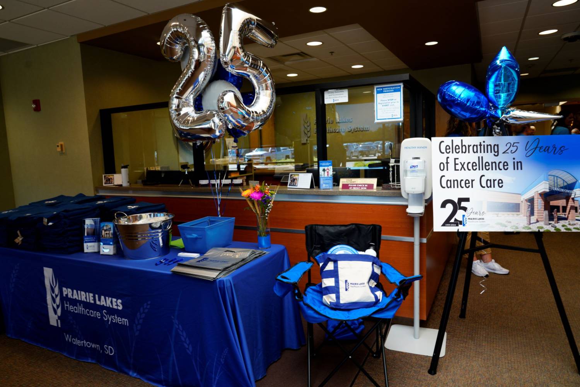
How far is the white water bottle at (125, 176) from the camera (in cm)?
463.3
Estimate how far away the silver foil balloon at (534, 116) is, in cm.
222.1
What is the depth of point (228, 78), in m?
2.46
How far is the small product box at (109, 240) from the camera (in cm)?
244.7
